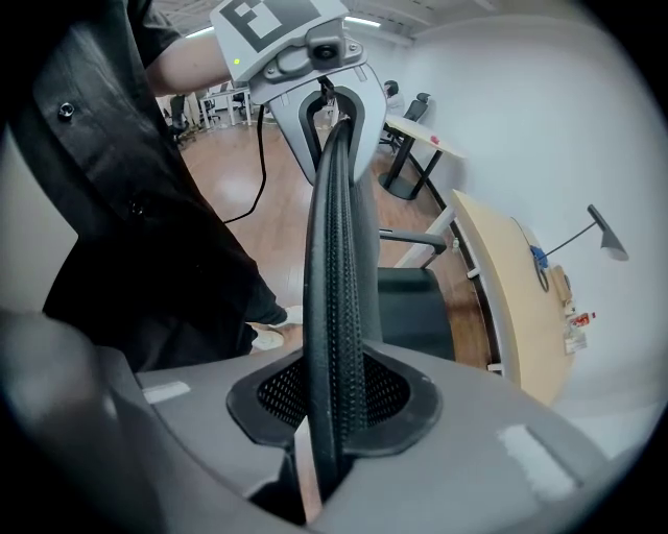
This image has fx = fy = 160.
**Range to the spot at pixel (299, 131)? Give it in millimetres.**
111 mm

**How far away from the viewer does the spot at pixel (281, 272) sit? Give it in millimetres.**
1075 mm

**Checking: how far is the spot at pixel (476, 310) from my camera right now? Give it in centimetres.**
121.8 cm

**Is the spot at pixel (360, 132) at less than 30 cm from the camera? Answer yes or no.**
yes

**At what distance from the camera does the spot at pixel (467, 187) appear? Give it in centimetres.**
143.5 cm

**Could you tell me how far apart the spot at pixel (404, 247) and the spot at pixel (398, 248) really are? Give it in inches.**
3.0 in

